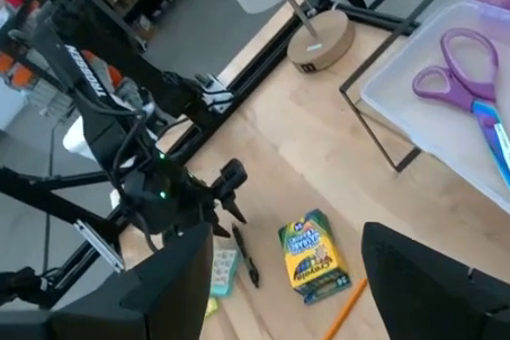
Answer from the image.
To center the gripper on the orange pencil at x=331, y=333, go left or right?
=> Right.
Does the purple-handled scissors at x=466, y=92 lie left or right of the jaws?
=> Right.
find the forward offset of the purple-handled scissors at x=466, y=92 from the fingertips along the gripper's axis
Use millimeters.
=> Around 236 mm.
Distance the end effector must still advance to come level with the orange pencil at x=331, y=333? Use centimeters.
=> Around 25.8 cm.
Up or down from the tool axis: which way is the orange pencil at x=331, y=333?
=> Down.
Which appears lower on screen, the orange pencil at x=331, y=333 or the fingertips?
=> The orange pencil at x=331, y=333.
